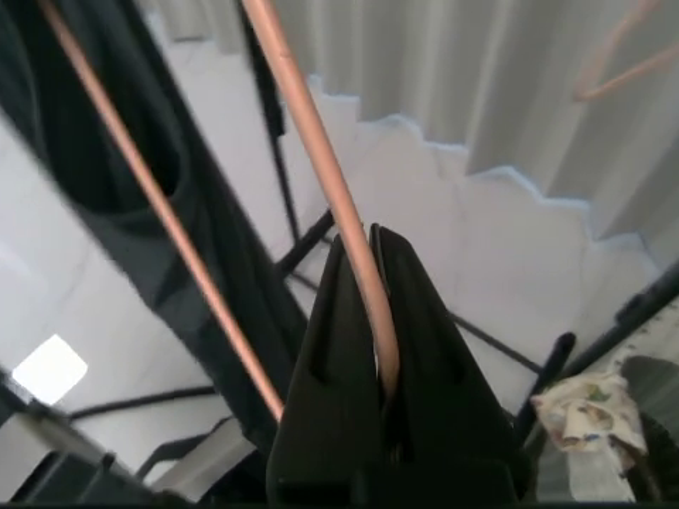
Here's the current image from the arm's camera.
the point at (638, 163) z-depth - 110.4 cm
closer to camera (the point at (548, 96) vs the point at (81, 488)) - the point at (81, 488)
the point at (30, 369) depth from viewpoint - 115.8 cm
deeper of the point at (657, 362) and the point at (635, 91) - the point at (635, 91)
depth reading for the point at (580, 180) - 127.8 cm
